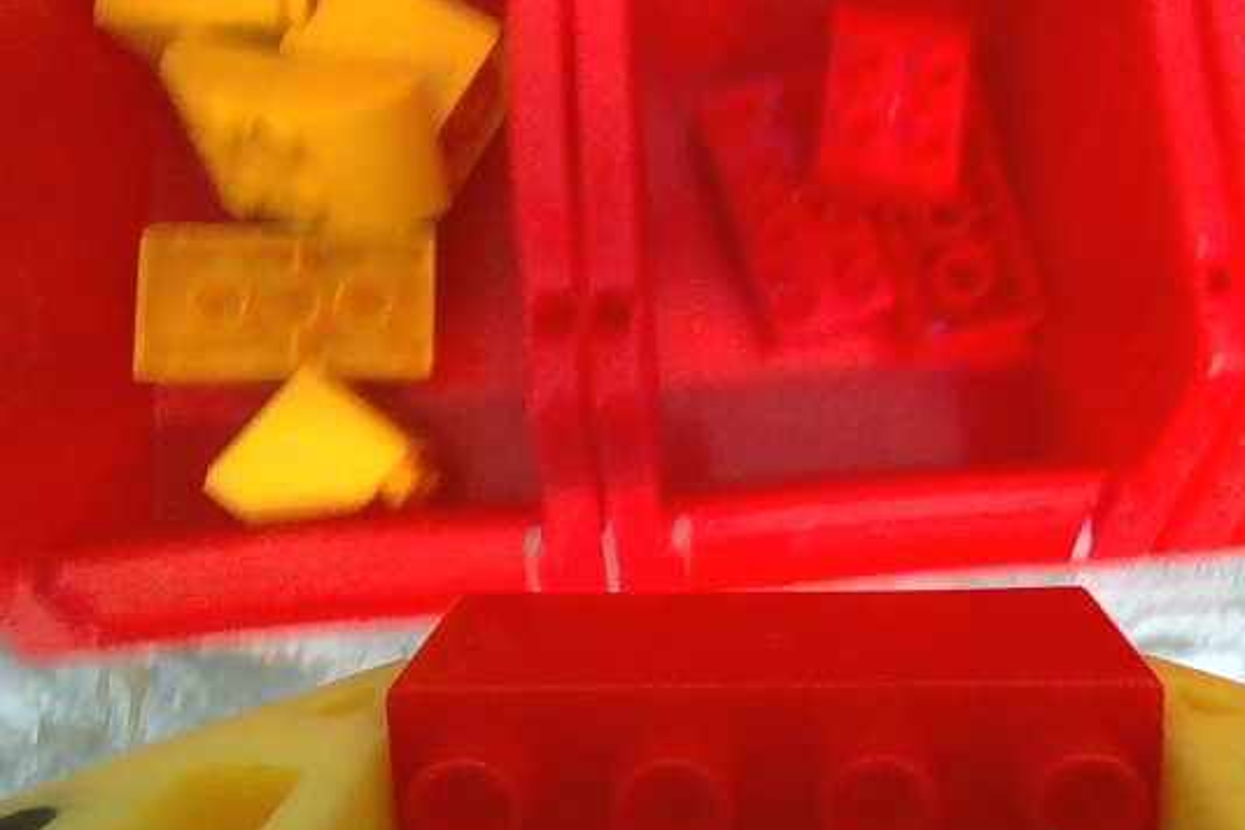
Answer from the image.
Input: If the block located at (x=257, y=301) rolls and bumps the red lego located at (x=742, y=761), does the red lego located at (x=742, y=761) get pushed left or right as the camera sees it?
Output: right
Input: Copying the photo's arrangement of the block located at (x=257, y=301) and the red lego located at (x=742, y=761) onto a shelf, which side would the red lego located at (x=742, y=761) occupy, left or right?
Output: right
